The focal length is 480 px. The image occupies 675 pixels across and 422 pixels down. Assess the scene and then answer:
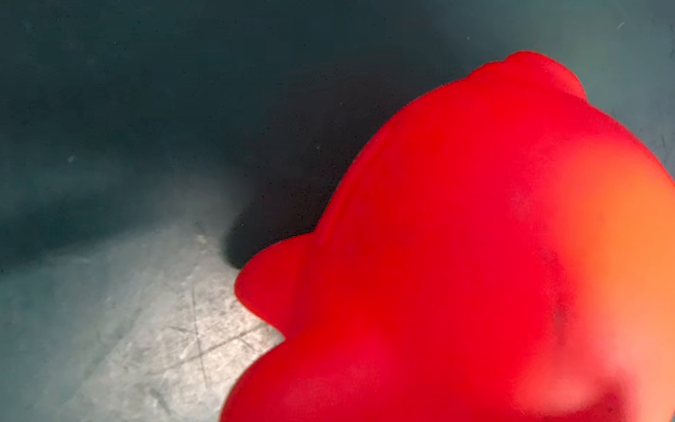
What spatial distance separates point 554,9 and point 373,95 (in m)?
0.083

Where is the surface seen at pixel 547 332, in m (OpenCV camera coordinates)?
(0.037, 0.021, 0.081)

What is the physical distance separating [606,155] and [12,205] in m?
0.139

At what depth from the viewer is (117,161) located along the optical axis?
0.143 metres

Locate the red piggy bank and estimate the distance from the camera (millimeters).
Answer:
(491, 300), 83 millimeters

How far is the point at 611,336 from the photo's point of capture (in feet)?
0.268

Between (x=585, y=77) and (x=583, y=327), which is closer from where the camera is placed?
(x=583, y=327)

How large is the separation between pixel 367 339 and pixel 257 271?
0.045m

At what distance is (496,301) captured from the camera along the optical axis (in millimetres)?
83

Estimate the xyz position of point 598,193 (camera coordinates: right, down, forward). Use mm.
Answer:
(49, -3, 82)

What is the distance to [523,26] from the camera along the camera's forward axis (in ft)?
0.552

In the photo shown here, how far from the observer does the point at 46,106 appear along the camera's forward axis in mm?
134

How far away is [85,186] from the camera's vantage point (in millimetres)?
143

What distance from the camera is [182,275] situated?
0.517ft

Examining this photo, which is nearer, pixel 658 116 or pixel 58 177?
pixel 58 177

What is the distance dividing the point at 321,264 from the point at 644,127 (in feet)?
0.628

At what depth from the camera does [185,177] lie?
0.490 ft

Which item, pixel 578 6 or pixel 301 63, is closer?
pixel 301 63
